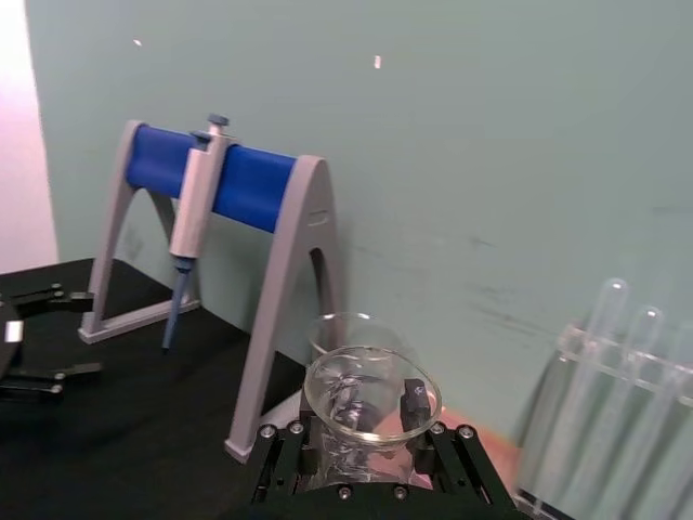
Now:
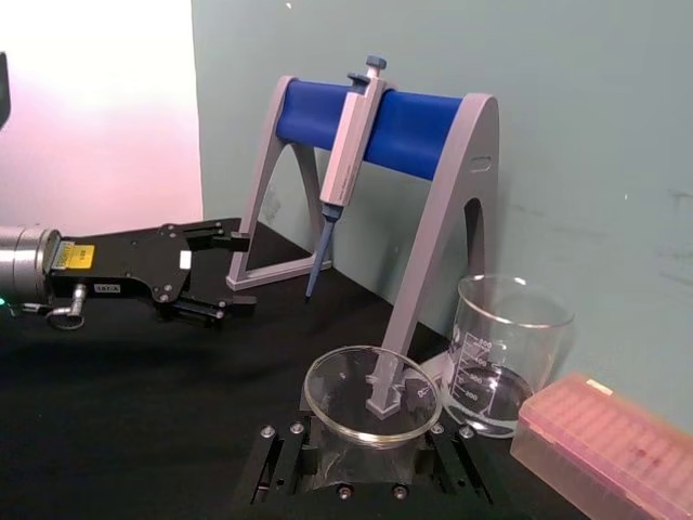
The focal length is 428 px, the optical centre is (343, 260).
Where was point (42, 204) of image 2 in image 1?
out of view
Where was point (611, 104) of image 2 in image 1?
[422, 164]
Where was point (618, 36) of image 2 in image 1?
[422, 109]
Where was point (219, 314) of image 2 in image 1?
[55, 388]
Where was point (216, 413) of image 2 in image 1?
[61, 489]
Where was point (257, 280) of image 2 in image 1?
[113, 330]
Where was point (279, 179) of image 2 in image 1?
[139, 217]
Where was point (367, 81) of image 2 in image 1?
[209, 139]
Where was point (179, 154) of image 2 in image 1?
[21, 188]
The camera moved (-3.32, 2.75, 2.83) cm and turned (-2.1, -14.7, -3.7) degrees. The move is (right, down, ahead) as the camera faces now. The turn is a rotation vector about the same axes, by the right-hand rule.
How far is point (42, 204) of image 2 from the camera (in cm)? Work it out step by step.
Match in image 1: out of view, so can't triangulate
Depth ~ 90.6 cm
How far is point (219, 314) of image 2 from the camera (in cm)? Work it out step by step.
Match in image 1: (55, 388)
Lens distortion: small
Corrected for the turn = (55, 388) rotated by (2.1, 14.7, 3.7) degrees = (189, 343)
Shift in x = 189 - 219 = -30 px
Pixels from centre = 189 - 343 = -154 px
Depth = (focal length * move right - pixels from centre * move ahead) / shift = (428 * (-3.32) - (-154) * 2.83) / (-30) = (-1420.96 - (-435.82)) / (-30) = -985.14 / (-30) = 32.8 cm
